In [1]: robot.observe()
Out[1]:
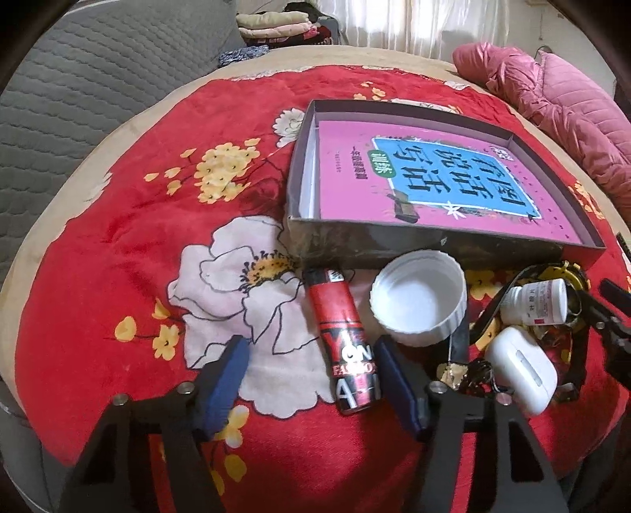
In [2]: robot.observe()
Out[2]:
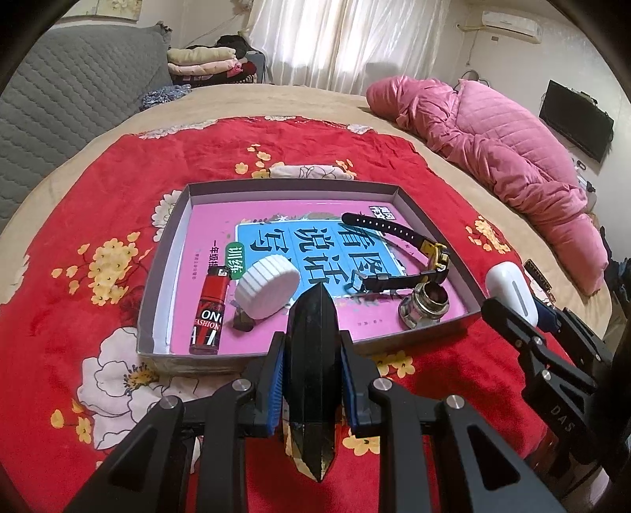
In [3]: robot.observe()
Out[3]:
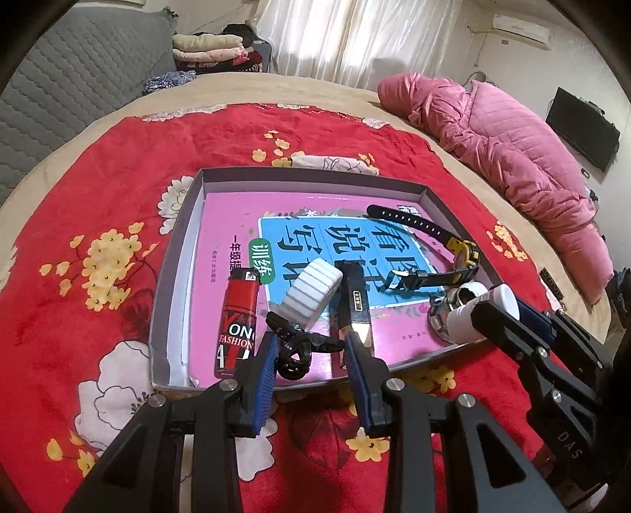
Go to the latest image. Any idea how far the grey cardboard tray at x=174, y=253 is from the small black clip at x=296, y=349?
Close to 11.9cm.
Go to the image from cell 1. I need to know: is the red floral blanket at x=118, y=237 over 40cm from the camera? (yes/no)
No.
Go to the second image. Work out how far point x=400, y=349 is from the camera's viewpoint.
Roughly 19.6cm from the viewpoint.
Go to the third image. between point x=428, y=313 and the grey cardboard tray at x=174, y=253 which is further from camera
Farther: point x=428, y=313
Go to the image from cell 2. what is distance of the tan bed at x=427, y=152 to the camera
That's 66.1cm.
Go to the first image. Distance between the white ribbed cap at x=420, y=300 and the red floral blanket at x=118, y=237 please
Somewhere around 23.4cm.
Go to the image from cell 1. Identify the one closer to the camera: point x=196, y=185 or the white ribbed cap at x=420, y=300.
The white ribbed cap at x=420, y=300 is the nearer one.
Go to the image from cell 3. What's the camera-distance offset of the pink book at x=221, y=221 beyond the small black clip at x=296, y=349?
10.6cm.
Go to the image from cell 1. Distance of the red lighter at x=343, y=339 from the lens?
Estimated at 11.3cm.
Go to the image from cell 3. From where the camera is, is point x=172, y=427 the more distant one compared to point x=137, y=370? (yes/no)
No.
